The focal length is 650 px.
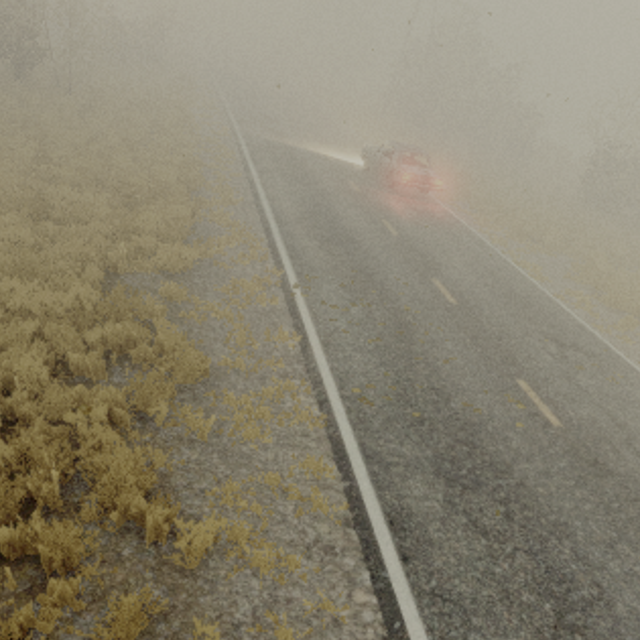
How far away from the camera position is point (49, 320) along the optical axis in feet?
33.5

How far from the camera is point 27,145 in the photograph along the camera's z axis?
19.1 metres

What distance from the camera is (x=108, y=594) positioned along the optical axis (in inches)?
218

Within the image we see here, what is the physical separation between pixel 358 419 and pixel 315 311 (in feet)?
12.8

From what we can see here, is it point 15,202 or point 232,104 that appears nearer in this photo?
point 15,202

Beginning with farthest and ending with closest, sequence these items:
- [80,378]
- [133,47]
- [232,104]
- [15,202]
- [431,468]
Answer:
1. [133,47]
2. [232,104]
3. [15,202]
4. [80,378]
5. [431,468]

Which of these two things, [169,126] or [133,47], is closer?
[169,126]

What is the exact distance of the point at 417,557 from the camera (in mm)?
6778

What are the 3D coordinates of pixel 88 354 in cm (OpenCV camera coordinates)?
(-321, 52, 889)

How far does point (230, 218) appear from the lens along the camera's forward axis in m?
18.1

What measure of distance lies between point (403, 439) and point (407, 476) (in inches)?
34.4

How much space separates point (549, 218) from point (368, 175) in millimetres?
7268

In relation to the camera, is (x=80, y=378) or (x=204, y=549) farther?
(x=80, y=378)

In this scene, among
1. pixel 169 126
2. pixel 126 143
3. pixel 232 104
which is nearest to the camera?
pixel 126 143

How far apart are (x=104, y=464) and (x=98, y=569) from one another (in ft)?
4.10

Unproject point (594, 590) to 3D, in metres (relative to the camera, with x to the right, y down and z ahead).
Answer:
(3.00, 2.97, 6.83)

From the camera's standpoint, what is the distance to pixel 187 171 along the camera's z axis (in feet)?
63.2

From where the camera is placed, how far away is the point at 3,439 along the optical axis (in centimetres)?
756

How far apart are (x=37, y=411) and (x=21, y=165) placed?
11.6 meters

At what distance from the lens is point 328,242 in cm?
1725

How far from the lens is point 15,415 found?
26.2ft
